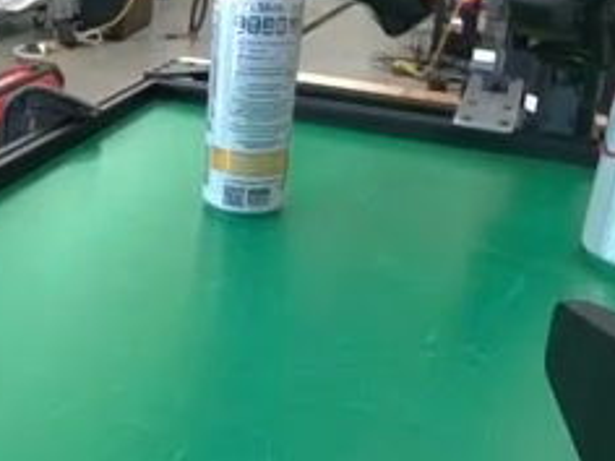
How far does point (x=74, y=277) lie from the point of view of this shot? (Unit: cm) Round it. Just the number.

47

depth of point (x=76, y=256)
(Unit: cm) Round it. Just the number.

49

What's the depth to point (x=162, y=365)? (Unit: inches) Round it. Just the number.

16

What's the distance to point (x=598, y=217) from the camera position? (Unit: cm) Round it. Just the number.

56

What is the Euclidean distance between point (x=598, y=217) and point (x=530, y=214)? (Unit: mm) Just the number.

68

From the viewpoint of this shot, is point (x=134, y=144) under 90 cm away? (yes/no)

Yes.

